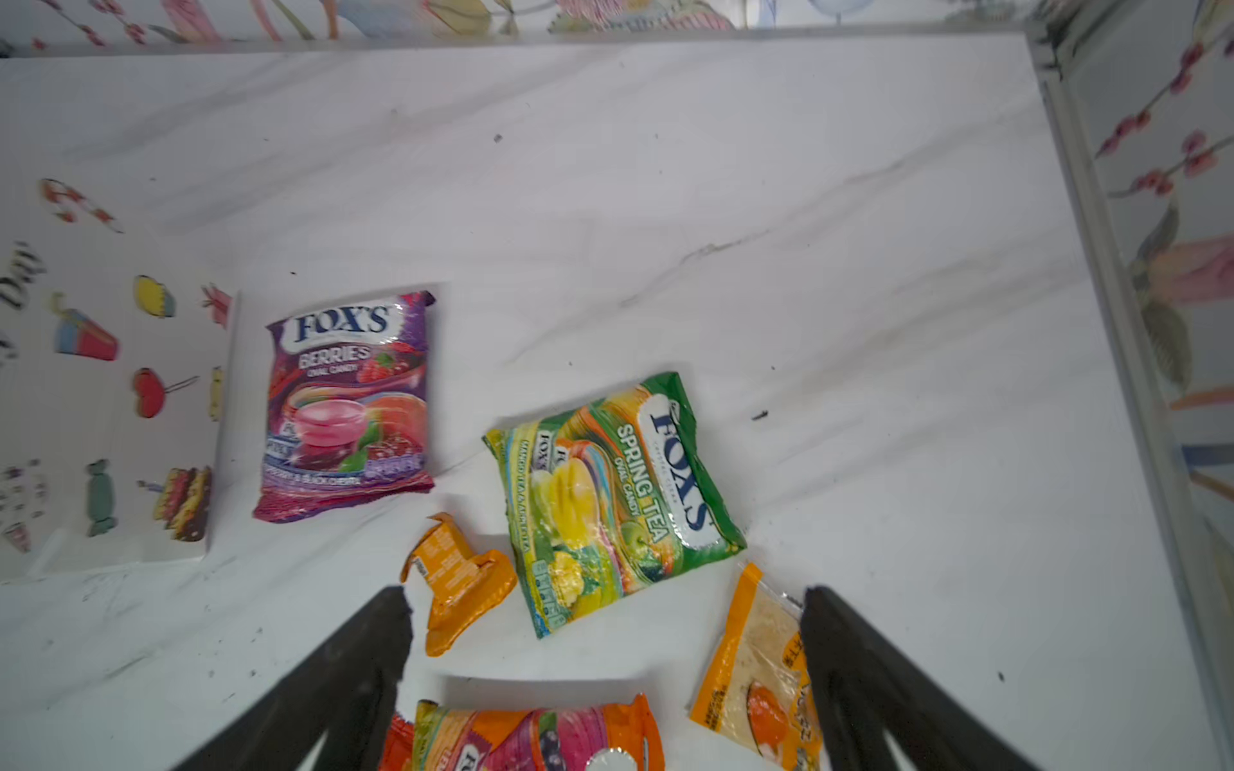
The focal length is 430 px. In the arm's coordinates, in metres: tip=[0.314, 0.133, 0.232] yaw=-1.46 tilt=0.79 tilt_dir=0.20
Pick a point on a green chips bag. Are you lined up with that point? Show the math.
Green chips bag: pixel (614, 507)
Going straight down, the gripper lands at: (622, 550)
Error right in the image ≈ -0.004 m
Error up in the image ≈ 0.025 m
Image right, in the arm's axes = (cos(yaw), sin(yaw)) = (cos(-1.46), sin(-1.46)) = (0.111, -0.994)
Image up, in the arm's axes = (-sin(yaw), cos(yaw)) = (0.994, 0.111)
Move = error right * image right + error up * image up = -0.004 * (0.111, -0.994) + 0.025 * (0.994, 0.111) = (0.024, 0.007) m
New position = tip + move = (0.314, 0.133) + (0.024, 0.007) = (0.338, 0.140) m
Length of the move = sqrt(0.024^2 + 0.007^2) = 0.025 m
Lined up (within 0.02 m)? 0.025 >= 0.02, so no
